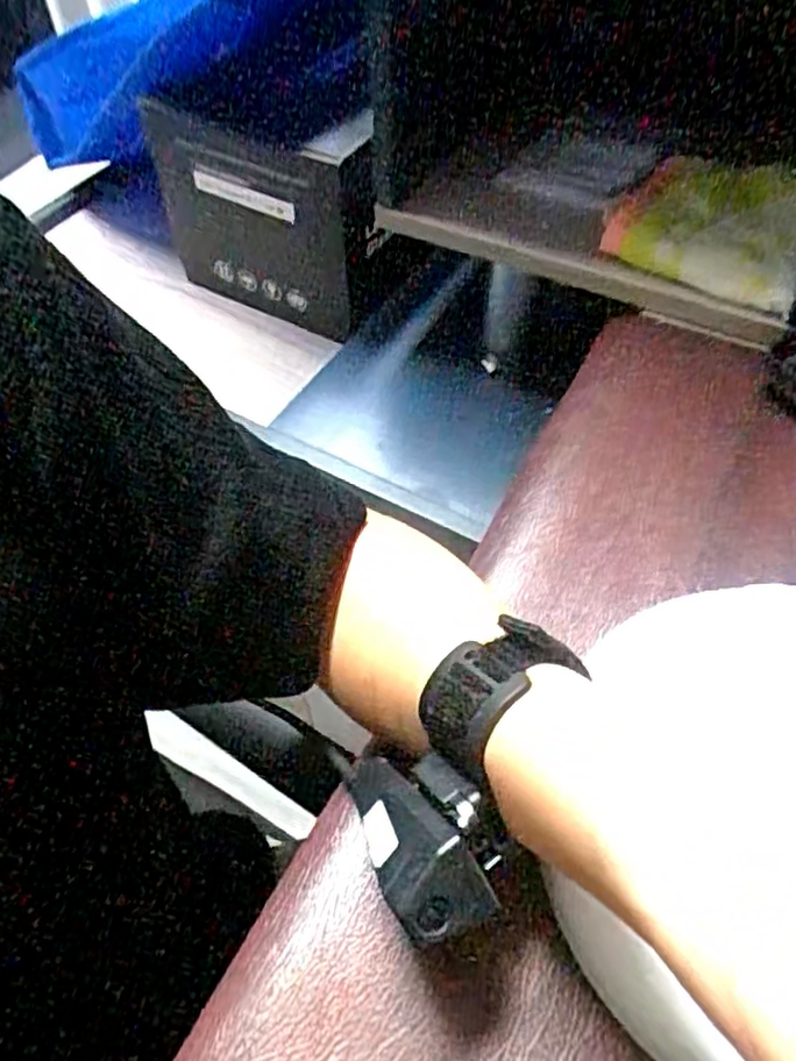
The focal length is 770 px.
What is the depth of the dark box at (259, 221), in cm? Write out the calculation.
Endpoints: (340, 125), (340, 342)
Actual size ≈ 19.6 cm
Size in pixels = 342 − 125 = 217 px
Depth = focal length × actual size ÷ size in pixels = 770 × 19.6 ÷ 217 = 69.5 cm
